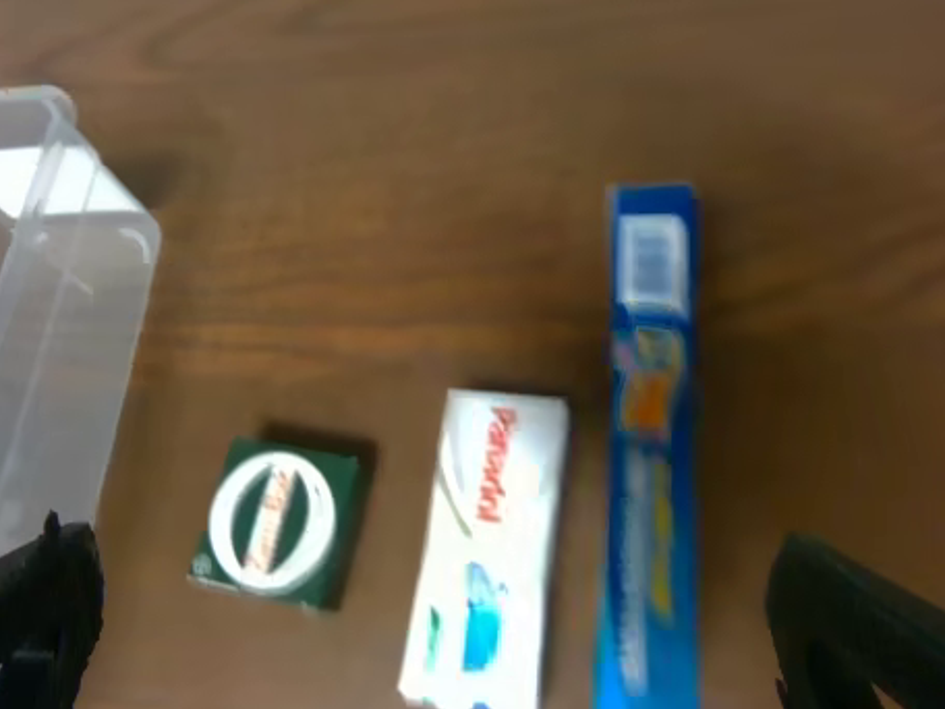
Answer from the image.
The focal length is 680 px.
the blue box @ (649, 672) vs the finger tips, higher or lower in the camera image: lower
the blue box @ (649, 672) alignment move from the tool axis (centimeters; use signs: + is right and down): (+5.4, +7.5)
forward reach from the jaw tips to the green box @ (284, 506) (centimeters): 15.6
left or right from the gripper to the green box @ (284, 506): left
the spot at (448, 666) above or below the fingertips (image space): below
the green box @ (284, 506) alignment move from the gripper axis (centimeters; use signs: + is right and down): (-6.4, +11.2)
